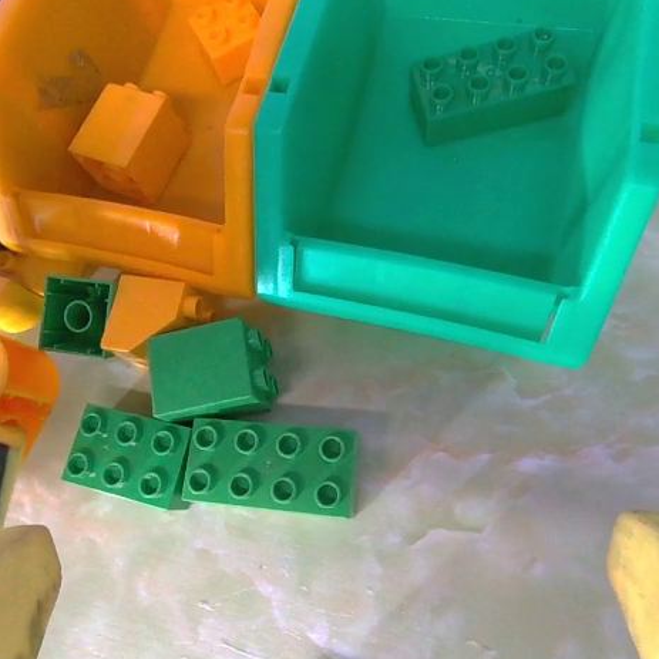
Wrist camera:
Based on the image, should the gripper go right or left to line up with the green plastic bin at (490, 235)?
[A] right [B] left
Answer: [A]
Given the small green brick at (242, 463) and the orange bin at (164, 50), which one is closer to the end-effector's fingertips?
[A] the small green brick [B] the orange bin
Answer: [A]
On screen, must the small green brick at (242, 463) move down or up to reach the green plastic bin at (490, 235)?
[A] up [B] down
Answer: [A]
